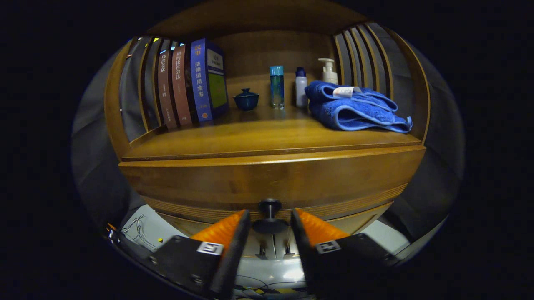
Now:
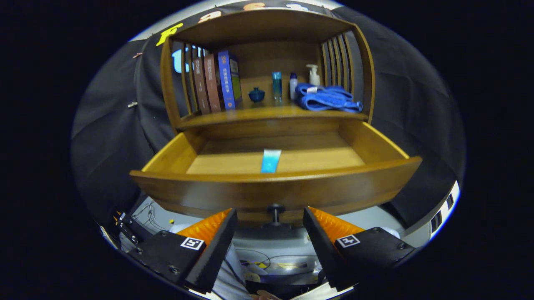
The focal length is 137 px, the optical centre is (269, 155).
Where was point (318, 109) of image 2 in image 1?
[354, 128]
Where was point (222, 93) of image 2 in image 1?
[194, 98]
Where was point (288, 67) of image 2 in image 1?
[292, 62]
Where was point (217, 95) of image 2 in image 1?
[187, 102]
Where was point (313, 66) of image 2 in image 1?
[329, 61]
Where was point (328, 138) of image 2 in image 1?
hidden
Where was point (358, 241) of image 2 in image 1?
on the gripper
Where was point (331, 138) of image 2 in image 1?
hidden
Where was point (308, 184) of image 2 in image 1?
moved
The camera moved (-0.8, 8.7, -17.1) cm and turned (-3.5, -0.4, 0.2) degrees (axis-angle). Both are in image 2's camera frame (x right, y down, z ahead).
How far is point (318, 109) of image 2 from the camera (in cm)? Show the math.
In image 1: (354, 128)
Lens distortion: too large to triangulate
Depth ≈ 32.5 cm
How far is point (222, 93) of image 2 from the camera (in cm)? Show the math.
In image 1: (194, 98)
Lens distortion: too large to triangulate
Depth ≈ 42.2 cm
